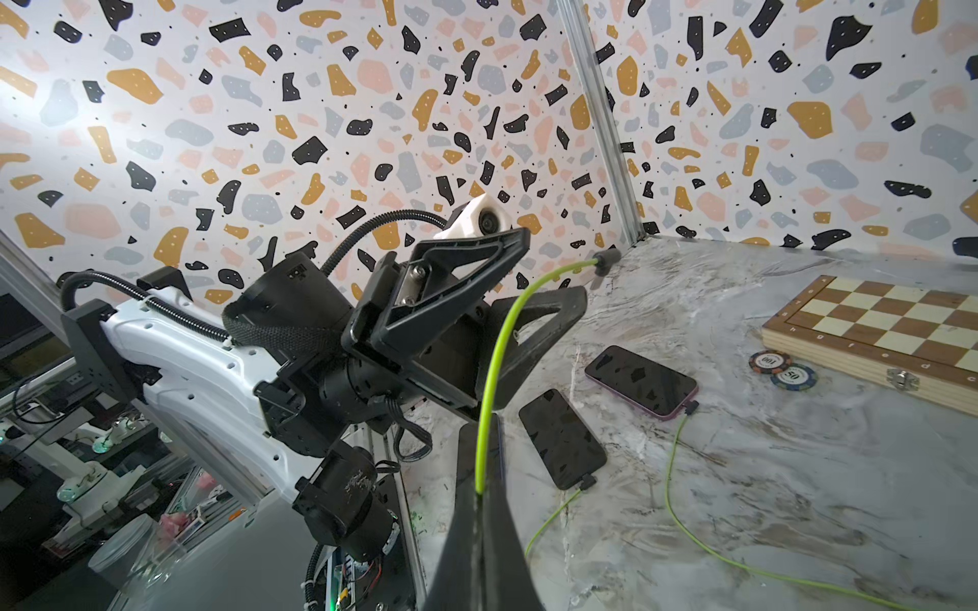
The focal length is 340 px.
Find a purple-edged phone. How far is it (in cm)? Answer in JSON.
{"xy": [657, 389], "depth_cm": 45.2}
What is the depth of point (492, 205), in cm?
25.4
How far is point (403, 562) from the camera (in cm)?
41.8
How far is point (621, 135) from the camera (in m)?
0.78
